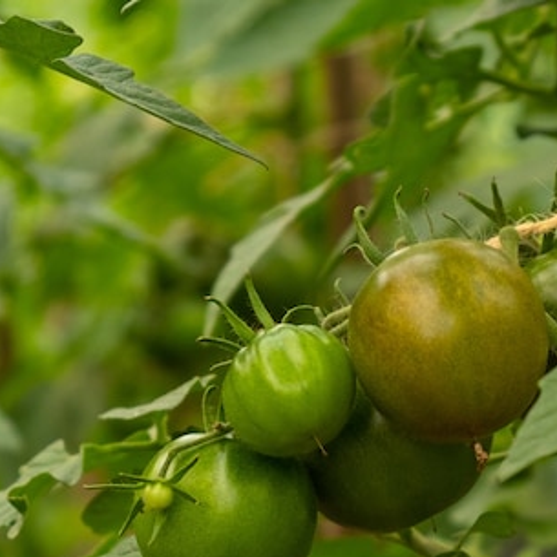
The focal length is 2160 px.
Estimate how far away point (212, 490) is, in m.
0.688
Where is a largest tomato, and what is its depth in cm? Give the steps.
Position in the image: (448, 338)
Edges: (402, 249), (495, 430)
Apparent size = √((495 − 402)² + (430 − 249)²) = 203 px
Actual size ≈ 6.3 cm
Depth = focal length × actual size ÷ apparent size = 2160 × 6.3 ÷ 203 = 67.0 cm
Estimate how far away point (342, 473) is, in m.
0.711
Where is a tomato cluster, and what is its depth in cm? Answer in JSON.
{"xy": [346, 422], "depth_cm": 70.9}
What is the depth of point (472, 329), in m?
0.668
